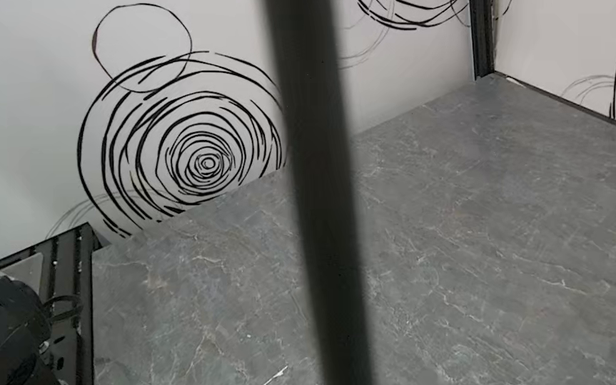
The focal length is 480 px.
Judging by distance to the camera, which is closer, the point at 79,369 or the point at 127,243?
the point at 79,369

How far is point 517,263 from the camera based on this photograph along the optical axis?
489 millimetres

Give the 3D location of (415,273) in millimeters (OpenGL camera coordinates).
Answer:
(120, -81, -521)

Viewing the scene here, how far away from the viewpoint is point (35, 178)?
720 millimetres

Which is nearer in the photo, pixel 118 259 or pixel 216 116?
pixel 118 259

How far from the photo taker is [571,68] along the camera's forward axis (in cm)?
71.9

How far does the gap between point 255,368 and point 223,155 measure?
0.385 metres

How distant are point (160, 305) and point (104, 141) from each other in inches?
10.32

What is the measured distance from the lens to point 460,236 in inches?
21.31

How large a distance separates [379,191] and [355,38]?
0.281m

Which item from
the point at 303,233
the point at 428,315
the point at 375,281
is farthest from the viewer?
the point at 375,281

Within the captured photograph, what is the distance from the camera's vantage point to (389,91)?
0.853 m

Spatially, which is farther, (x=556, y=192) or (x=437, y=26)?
(x=437, y=26)

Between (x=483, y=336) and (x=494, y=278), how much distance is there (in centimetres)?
6.7

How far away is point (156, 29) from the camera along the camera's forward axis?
68.6 centimetres

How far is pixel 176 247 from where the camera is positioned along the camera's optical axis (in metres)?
0.667

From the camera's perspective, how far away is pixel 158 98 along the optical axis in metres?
0.726

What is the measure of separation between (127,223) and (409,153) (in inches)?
17.40

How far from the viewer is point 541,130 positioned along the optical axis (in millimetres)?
660

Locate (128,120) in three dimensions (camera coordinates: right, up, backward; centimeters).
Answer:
(-25.1, 10.1, -72.5)

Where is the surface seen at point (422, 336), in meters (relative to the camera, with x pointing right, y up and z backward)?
(0.111, -0.126, -0.458)

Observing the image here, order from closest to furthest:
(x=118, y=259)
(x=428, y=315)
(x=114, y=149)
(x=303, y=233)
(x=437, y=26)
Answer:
(x=303, y=233) → (x=428, y=315) → (x=118, y=259) → (x=114, y=149) → (x=437, y=26)

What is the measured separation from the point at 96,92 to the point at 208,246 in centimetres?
25.5
